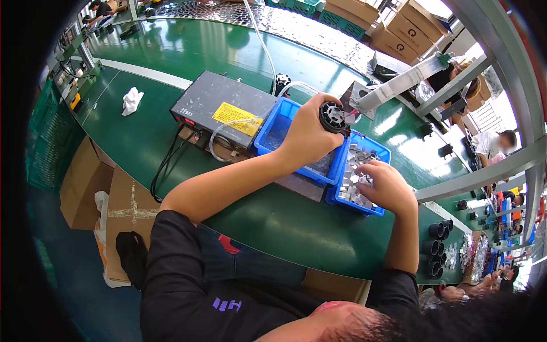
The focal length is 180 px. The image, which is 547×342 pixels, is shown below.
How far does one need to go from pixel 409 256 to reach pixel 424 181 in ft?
1.269

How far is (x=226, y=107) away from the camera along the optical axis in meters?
0.354

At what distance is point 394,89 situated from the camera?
209 millimetres

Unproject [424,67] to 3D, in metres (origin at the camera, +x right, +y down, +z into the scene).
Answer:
(0.190, -0.148, 0.165)

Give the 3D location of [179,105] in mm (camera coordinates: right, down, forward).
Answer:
(-264, -149, 326)

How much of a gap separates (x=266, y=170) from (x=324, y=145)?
3.90 inches

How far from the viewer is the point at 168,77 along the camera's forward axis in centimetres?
40.2

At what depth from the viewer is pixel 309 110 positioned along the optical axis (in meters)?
0.268

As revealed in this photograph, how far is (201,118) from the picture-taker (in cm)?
33.3

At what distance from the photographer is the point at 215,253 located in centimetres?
46.8

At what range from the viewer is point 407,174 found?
0.536 metres

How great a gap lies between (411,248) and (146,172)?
72.3cm

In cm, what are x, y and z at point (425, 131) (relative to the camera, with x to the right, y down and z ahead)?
(60.7, -17.8, 62.2)

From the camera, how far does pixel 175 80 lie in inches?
15.93

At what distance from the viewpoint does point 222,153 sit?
1.264ft
